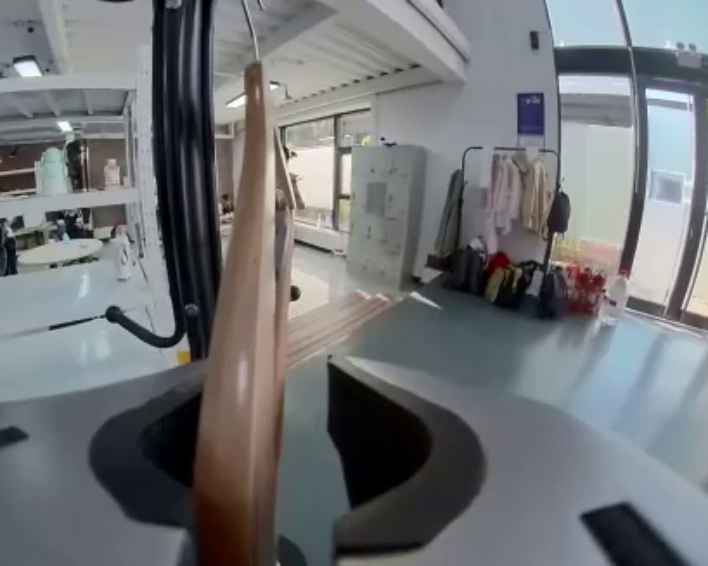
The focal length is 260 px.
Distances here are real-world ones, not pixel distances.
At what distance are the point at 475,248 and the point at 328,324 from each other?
5.939ft

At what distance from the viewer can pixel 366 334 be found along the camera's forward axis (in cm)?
218.8

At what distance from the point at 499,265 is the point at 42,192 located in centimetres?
348.6

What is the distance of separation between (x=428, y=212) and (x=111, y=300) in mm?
3436

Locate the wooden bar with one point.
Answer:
(241,364)

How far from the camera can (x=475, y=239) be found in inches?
116.10

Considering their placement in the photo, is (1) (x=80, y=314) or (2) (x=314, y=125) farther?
(2) (x=314, y=125)

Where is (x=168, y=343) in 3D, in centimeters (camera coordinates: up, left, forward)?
(-7.5, 19.4, 23.8)

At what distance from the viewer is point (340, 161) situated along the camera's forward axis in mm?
4363

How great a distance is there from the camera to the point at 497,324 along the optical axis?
2.386 metres

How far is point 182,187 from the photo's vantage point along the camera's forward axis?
157mm

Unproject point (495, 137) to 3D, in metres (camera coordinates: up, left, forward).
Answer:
(1.508, -1.666, 2.605)

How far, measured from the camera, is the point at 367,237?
3653mm

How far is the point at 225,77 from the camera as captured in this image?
7.592 feet

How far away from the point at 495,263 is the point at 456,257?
1.479 ft

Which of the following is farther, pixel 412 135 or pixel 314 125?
pixel 314 125

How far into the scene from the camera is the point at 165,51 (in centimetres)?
10.9

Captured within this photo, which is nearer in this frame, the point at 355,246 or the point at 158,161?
the point at 158,161
